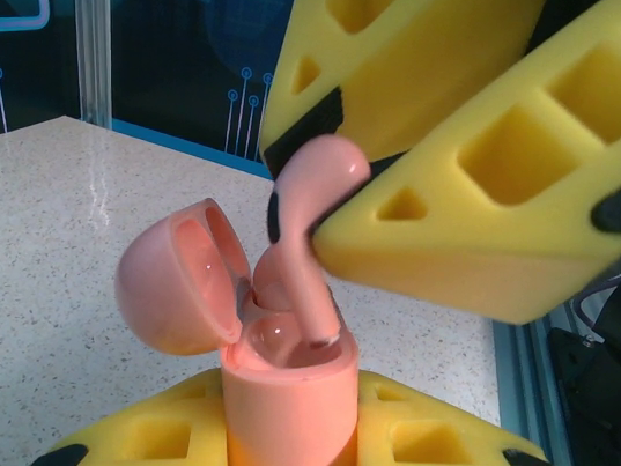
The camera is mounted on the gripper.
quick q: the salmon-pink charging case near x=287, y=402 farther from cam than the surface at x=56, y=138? No.
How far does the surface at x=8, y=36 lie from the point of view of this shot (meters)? 0.600 m from the camera.
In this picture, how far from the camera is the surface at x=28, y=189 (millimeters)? 521 mm or so.
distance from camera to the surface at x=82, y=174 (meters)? The camera is 0.579 m from the surface at x=82, y=174.
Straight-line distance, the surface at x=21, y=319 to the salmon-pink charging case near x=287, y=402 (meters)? That's roughly 0.375 m.
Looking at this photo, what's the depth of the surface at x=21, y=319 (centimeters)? Around 35.0 cm.
